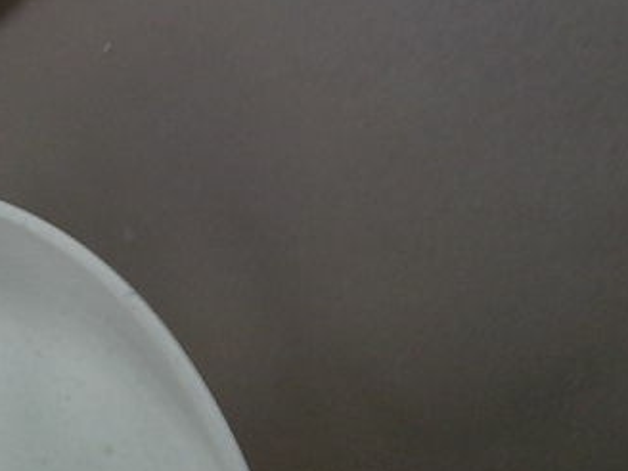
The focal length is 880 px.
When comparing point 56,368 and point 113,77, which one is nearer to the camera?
point 56,368

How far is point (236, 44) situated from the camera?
0.278 meters

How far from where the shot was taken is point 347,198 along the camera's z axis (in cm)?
25.7

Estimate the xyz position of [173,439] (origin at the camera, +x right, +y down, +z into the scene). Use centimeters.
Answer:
(-2.9, 4.3, 18.5)

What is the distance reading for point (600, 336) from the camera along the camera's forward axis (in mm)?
230

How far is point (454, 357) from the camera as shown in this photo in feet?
0.783

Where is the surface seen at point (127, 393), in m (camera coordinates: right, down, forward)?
(-0.040, 0.034, 0.189)

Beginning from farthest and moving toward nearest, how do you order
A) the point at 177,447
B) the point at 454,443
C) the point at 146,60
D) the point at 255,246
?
the point at 146,60 → the point at 255,246 → the point at 454,443 → the point at 177,447

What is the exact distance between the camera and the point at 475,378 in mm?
236

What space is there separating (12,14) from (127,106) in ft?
0.207

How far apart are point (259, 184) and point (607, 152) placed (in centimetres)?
9.6

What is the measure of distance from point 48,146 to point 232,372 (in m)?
0.101

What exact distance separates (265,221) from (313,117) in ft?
0.112

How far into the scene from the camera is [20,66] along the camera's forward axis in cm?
29.8

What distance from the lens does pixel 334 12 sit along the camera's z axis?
10.67 inches

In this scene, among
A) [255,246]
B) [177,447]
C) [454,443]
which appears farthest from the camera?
[255,246]

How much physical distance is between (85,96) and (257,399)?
117mm

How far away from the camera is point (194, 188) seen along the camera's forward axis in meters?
0.270

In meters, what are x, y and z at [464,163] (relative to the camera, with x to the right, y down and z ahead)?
(0.041, -0.020, 0.249)

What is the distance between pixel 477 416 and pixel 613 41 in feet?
0.347

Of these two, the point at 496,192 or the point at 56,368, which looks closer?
the point at 56,368

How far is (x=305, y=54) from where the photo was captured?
0.271 m

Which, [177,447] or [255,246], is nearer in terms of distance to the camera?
[177,447]
